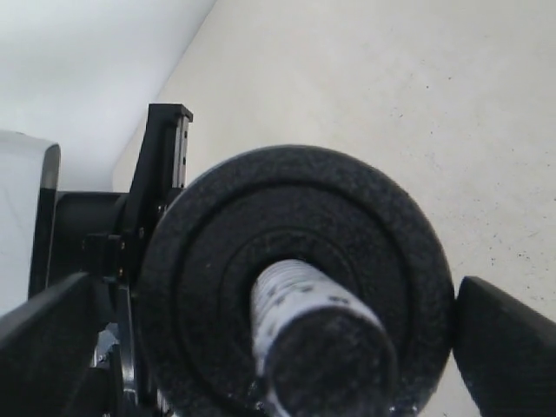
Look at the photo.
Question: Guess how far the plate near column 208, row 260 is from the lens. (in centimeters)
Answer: 11.3 cm

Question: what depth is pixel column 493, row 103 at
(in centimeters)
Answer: 30.0 cm

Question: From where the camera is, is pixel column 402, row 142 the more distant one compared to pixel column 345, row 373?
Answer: Yes

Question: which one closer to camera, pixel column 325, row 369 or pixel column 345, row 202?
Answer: Pixel column 325, row 369

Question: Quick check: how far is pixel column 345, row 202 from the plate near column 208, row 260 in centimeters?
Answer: 3.9 cm

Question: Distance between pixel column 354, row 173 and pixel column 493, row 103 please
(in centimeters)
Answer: 23.5 cm

